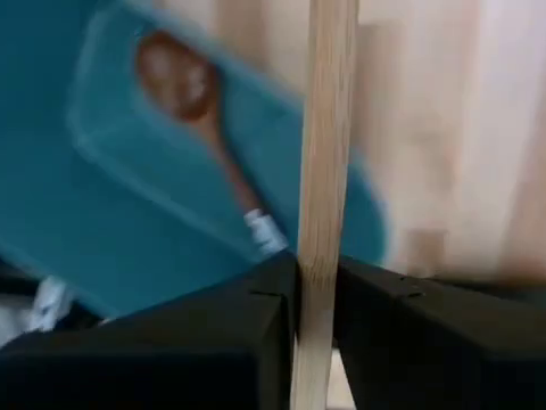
Please compute the straight-line distance between the pale wooden utensil near (324,161) and the point at (13,254). Answer in a sentence.
=> They're about 26 cm apart.
Are the camera and the pale wooden utensil near (324,161) separated by more than 10 cm?
=> Nope.
Check which of the point at (13,254) and the point at (328,33) is farther from the camera. Tell me briefly.
=> Probably the point at (13,254).
Tell me which of the point at (261,108) and the point at (223,211) is more distant from the lens. Tell me briefly.
=> The point at (223,211), I'd say.
What's the camera's distance to the point at (530,152)? Tell me briefly.
=> 26 cm.
